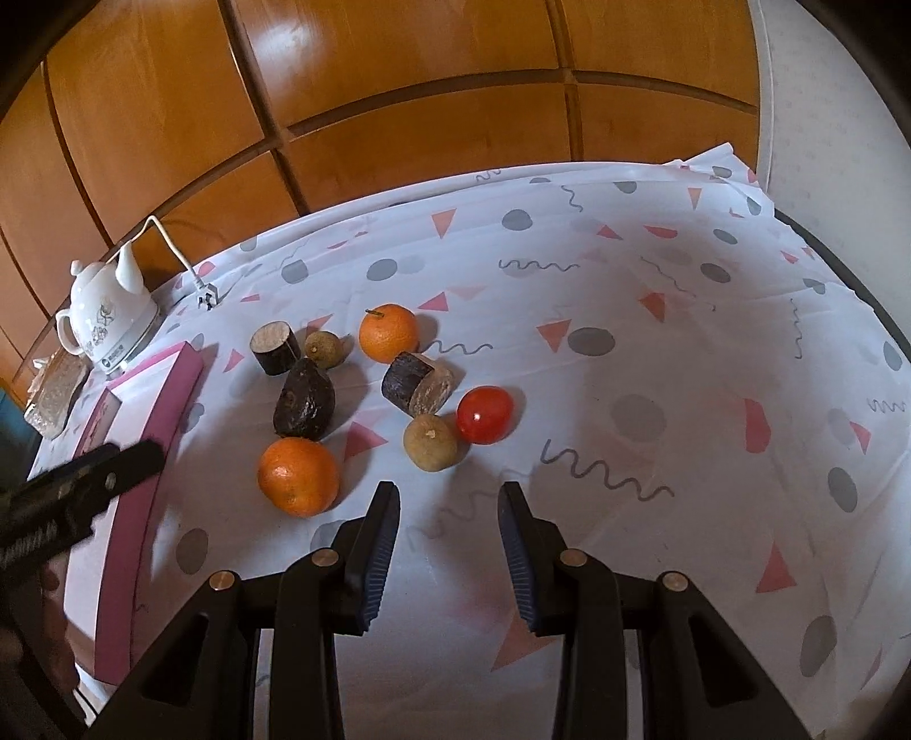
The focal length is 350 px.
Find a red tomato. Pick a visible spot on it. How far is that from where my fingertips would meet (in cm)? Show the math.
Where the fingertips would meet: at (451, 492), depth ≈ 12.9 cm
Red tomato: at (485, 409), depth ≈ 16.3 cm
Forward = object depth − fingertip depth = 16.3 − 12.9 = 3.4 cm
Right of the fingertips ≈ 1.6 cm
Down from the fingertips ≈ -3.0 cm
Straight-line distance = √(forward² + right² + down²) = √(3.4² + 1.6² + (-3.0)²) = 4.8 cm
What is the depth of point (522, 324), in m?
0.230
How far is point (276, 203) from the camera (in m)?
0.397
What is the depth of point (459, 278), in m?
0.283
